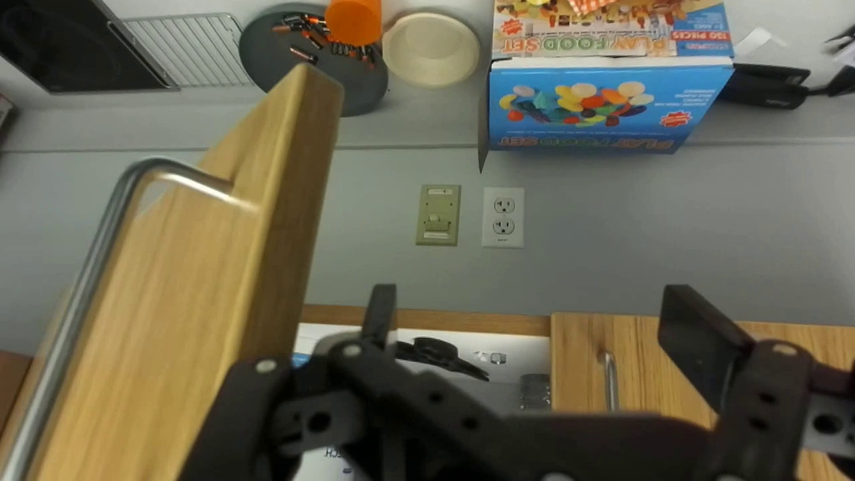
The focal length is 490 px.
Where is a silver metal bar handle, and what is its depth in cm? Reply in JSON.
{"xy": [606, 358], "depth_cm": 37.2}
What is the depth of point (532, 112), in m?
0.682
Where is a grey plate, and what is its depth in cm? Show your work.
Pixel: (268, 61)
Endpoints: (242, 32), (388, 78)
Size in pixels = √((388 - 242)² + (78 - 32)²) = 153 px
Real size ≈ 25.0 cm
Distance from the camera = focal length · real size / size in pixels = 490 · 25.0 / 153 = 80.1 cm
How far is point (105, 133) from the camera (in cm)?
107.0
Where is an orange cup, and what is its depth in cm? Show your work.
Pixel: (355, 21)
Endpoints: (326, 23), (381, 23)
Size in pixels = 381 - 326 = 55 px
Real size ≈ 7.7 cm
Distance from the camera = focal length · real size / size in pixels = 490 · 7.7 / 55 = 68.6 cm
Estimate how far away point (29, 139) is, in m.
1.094
